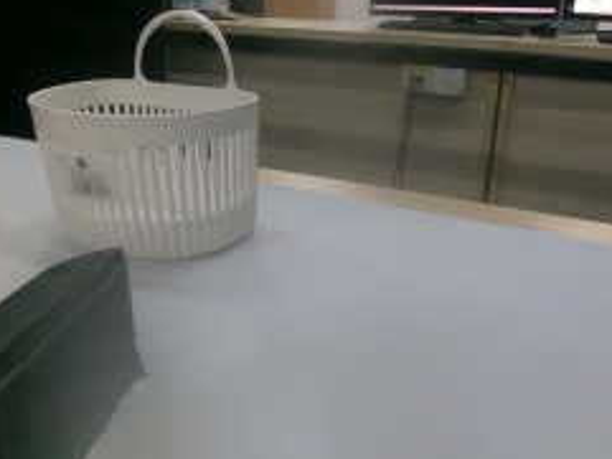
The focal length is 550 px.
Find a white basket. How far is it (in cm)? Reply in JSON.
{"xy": [148, 145], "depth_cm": 33.4}
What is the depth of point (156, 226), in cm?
35.6
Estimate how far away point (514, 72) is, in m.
1.40
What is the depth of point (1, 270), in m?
0.36
